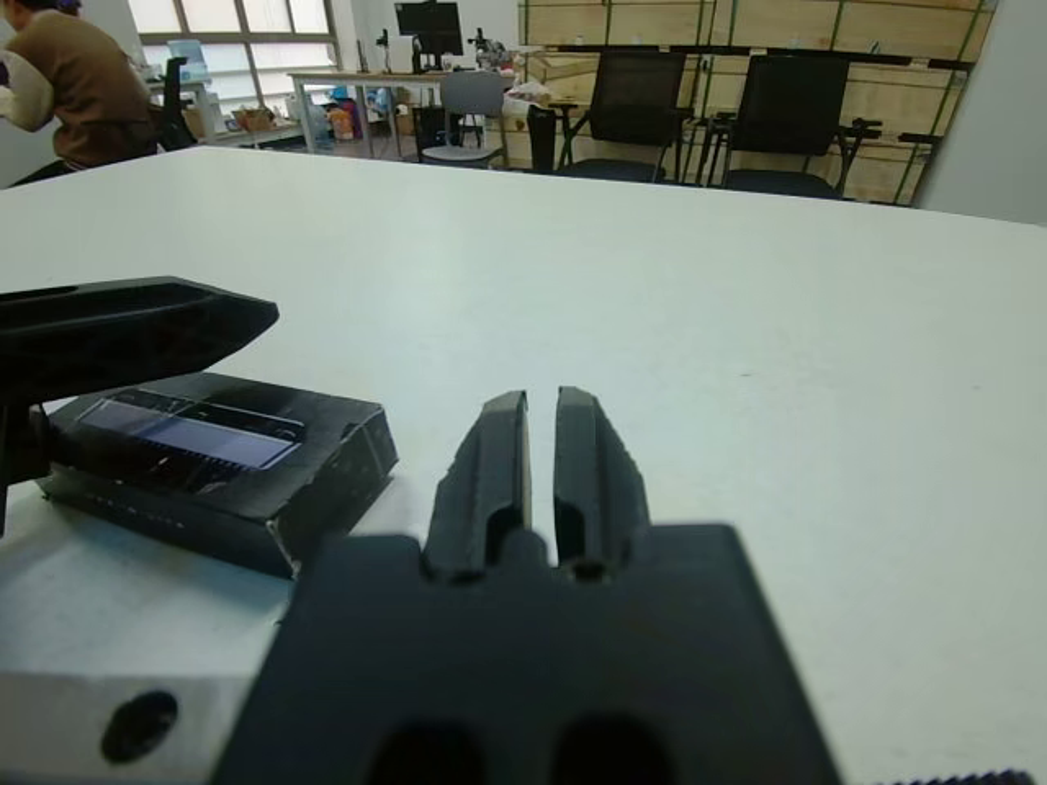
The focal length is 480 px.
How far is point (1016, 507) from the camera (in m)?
0.168
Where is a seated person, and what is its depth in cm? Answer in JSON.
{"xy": [58, 84], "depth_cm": 161.4}
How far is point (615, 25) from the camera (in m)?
2.423
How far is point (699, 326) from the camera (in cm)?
28.3
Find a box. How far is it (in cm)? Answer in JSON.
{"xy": [247, 509], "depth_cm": 13.0}
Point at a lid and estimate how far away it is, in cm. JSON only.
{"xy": [215, 429], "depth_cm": 15.5}
